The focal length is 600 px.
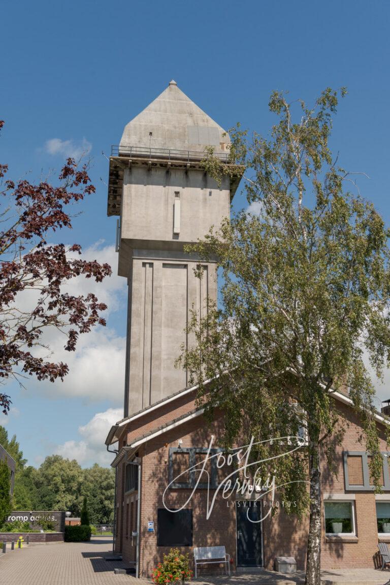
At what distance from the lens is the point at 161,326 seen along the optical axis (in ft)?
131

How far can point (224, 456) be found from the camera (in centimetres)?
2367

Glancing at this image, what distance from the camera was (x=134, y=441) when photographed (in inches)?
903

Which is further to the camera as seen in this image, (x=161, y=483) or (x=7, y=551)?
(x=7, y=551)

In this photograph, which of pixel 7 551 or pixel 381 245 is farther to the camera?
pixel 7 551

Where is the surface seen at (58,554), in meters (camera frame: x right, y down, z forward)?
(-7.89, 15.08, 34.84)

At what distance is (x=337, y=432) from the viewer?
64.0ft

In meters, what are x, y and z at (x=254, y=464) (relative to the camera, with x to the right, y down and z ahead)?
(1.88, 5.43, 19.05)

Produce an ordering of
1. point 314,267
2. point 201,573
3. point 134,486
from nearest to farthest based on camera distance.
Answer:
point 314,267, point 201,573, point 134,486

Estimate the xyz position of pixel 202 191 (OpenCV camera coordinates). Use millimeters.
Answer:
(513, -7036, 42062)

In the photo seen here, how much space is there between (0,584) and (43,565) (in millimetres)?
6829

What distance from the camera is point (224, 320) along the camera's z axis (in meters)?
20.9

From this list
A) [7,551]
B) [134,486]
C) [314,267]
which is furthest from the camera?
[7,551]

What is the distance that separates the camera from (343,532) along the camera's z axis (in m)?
24.0

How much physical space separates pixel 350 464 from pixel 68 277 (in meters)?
19.1

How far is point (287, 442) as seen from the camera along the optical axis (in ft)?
61.4

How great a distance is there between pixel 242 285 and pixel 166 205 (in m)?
21.5

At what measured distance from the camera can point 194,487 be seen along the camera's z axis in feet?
76.2

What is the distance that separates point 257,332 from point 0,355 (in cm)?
1240

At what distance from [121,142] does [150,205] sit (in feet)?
17.1

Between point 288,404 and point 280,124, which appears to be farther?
point 280,124

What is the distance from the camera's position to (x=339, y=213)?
20172mm

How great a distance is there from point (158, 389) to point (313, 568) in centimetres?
2107
